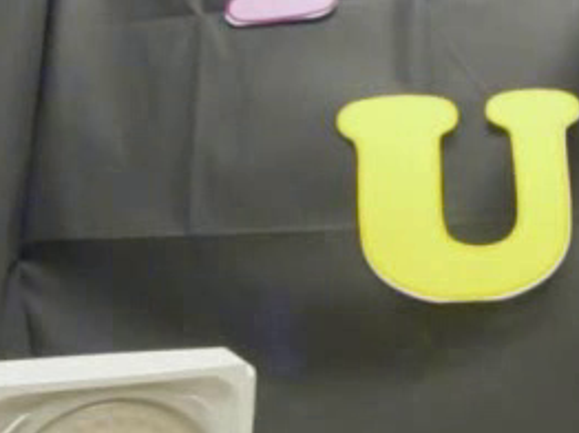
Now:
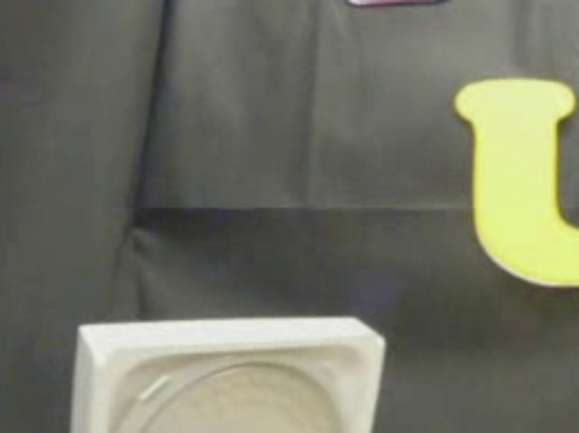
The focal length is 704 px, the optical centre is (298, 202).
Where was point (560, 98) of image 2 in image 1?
[443, 112]
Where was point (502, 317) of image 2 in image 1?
[393, 335]
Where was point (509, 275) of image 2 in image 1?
[398, 293]
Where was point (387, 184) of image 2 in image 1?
[271, 207]
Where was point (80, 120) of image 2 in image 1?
out of view
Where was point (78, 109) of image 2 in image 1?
out of view
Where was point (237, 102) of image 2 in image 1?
[117, 128]
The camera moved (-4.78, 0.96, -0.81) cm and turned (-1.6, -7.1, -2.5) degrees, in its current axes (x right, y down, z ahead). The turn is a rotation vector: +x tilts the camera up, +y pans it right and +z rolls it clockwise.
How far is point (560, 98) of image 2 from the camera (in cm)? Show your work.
In image 1: (443, 112)
Lens distortion: too large to triangulate
Depth ~ 98.3 cm
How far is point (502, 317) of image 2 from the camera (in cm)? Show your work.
In image 1: (393, 335)
Lens distortion: too large to triangulate
Depth ~ 96.3 cm
